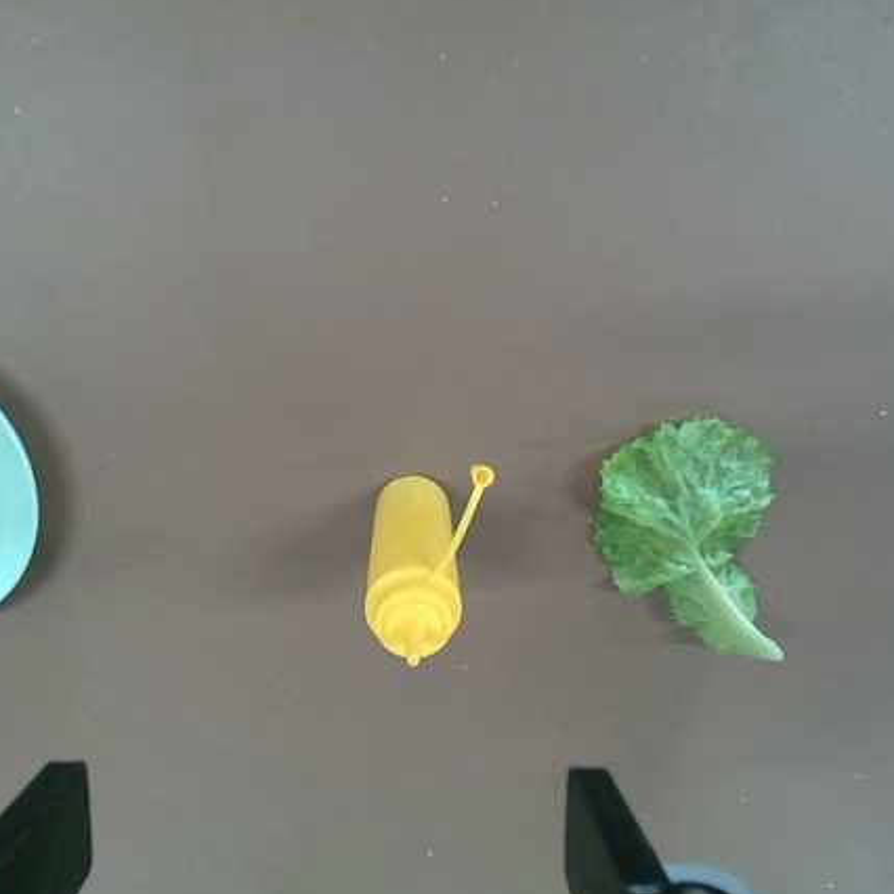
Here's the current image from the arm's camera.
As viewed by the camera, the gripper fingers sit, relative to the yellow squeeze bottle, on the left.
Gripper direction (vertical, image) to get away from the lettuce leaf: down.
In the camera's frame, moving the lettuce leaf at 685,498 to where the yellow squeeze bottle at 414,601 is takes 6.7 in left, 1.9 in down and 4.5 in back.
